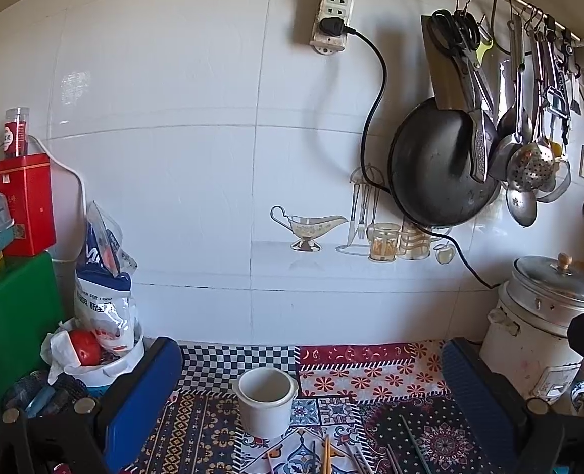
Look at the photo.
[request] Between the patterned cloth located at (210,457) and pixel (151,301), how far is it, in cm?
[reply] Straight line: 32.5 cm.
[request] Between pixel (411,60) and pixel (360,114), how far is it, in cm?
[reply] Straight line: 14.9 cm.
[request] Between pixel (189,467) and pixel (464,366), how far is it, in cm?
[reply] Straight line: 45.4 cm.
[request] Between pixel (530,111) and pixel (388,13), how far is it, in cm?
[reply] Straight line: 32.0 cm.
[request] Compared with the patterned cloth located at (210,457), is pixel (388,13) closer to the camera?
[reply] no
